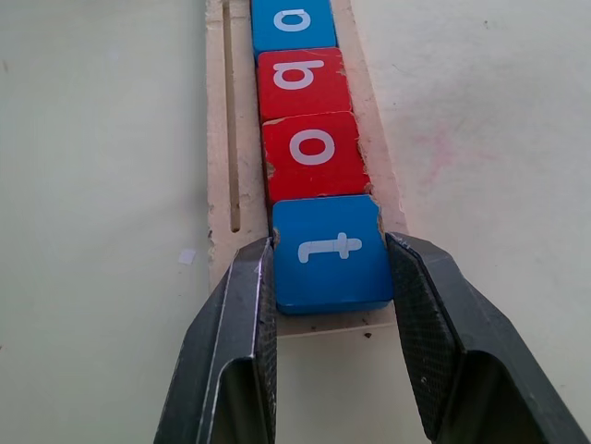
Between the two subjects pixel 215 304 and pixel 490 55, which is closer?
pixel 215 304

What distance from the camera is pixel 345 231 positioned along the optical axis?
10.0 cm

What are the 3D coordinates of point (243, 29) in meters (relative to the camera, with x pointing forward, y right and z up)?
(0.151, -0.020, 0.080)

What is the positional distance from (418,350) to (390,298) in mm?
19

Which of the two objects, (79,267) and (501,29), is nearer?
(79,267)

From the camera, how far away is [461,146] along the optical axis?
0.439 feet

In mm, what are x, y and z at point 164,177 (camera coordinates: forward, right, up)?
(129, -45, 16)

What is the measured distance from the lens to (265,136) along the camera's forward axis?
0.390 ft

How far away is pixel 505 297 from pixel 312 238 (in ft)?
0.212

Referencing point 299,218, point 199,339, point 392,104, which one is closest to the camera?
point 199,339

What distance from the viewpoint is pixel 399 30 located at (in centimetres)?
15.7

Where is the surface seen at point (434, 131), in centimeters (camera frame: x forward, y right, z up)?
(13.6, 5.4, 3.4)

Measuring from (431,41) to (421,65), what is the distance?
0.051 ft

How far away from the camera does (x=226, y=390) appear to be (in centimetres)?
5.8

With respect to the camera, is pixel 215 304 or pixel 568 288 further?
pixel 568 288

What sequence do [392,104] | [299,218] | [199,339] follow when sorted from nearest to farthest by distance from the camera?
[199,339], [299,218], [392,104]

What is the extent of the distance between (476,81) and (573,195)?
5.7cm

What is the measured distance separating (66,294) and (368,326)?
95 mm

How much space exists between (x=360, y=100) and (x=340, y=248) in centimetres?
6.7

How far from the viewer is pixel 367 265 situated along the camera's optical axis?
9.5 centimetres

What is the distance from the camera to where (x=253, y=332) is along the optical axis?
0.207ft

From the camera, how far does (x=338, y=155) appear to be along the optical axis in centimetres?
11.6

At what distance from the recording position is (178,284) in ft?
0.376
